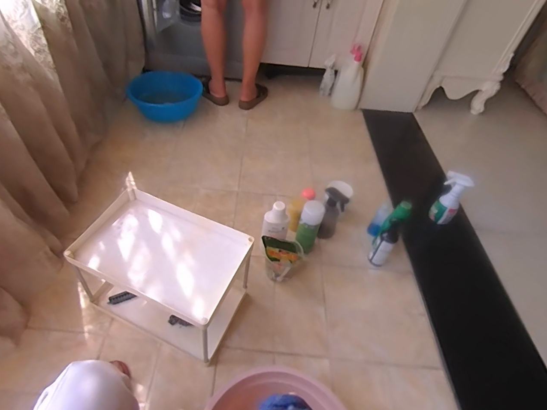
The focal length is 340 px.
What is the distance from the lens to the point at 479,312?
1.163m

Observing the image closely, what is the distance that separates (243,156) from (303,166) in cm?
27.4

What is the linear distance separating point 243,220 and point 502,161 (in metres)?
1.526

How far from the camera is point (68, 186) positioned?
3.789ft

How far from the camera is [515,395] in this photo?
99.8 centimetres

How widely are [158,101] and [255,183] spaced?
66.5cm

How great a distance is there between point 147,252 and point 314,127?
1.239 m

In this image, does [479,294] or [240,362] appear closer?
[240,362]

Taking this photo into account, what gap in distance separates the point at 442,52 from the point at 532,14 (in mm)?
379

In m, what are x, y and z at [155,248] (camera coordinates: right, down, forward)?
(-0.297, 0.107, 0.814)

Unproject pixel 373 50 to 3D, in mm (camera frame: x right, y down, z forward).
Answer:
(492, -774, 1726)

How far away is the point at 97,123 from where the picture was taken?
1.473 meters

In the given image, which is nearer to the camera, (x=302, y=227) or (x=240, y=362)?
(x=240, y=362)

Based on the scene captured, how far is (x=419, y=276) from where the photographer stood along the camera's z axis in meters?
1.323

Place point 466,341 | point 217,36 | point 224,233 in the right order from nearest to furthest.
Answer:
point 224,233 → point 466,341 → point 217,36

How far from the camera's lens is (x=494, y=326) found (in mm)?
1115

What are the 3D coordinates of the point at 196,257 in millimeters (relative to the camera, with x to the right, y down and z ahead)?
(-188, 128, 798)

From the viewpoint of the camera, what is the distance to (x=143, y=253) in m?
0.799

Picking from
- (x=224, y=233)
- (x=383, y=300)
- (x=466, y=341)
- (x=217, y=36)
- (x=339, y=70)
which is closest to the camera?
(x=224, y=233)

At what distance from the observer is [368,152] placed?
157.0 cm

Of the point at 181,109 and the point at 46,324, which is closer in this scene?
the point at 46,324

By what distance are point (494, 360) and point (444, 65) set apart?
1454 mm

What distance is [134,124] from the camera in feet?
4.856
